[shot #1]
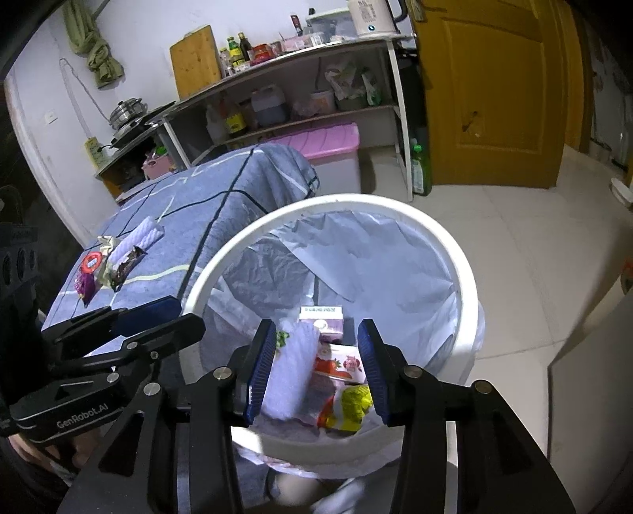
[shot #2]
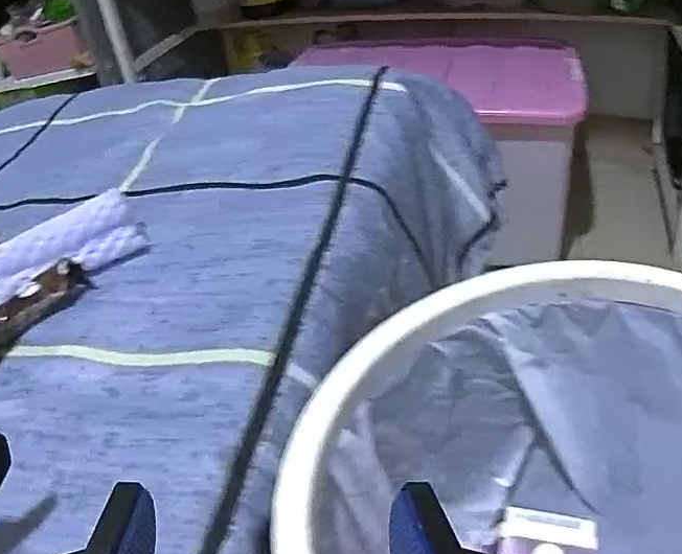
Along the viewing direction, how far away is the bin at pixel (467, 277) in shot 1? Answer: It's 14.6 centimetres away.
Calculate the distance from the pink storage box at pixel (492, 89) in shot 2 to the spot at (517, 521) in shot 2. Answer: Just about 82.0 centimetres.
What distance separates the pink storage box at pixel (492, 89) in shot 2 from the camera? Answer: 97.7 centimetres or so.
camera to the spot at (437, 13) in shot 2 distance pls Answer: The spot at (437, 13) in shot 2 sits about 114.2 centimetres away.
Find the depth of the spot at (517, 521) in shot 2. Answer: Estimated at 28.6 centimetres.
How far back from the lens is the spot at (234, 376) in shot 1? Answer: Around 7.6 centimetres.
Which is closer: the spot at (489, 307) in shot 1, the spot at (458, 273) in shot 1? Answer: That's the spot at (458, 273) in shot 1.
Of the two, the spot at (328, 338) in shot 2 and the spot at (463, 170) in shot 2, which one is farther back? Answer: The spot at (463, 170) in shot 2, by depth.
